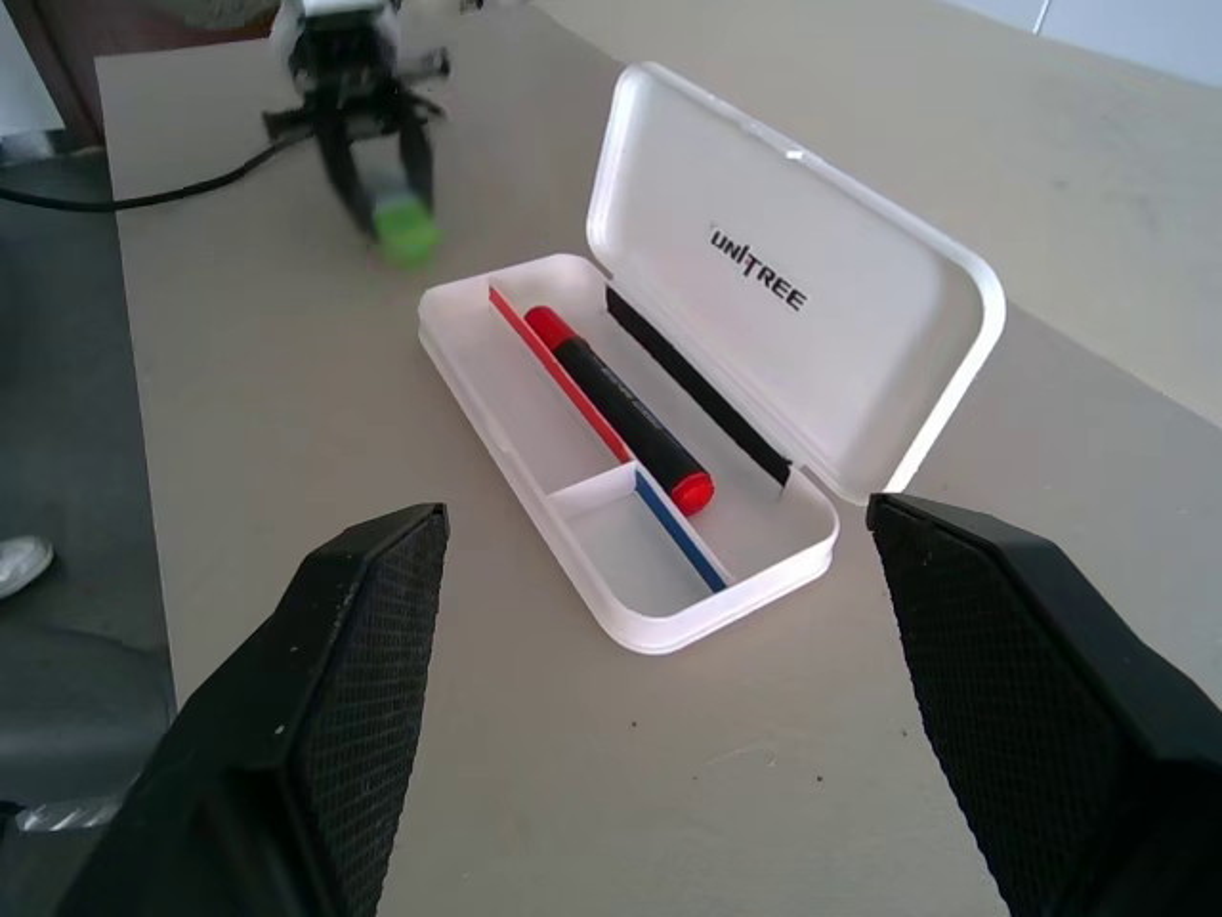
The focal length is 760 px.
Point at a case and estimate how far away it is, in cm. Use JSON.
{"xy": [837, 323], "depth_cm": 24.4}
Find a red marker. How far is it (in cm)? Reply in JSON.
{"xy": [673, 467], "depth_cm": 26.1}
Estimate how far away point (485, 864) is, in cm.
18.9
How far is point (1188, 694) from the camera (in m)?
0.060
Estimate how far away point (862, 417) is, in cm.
24.2
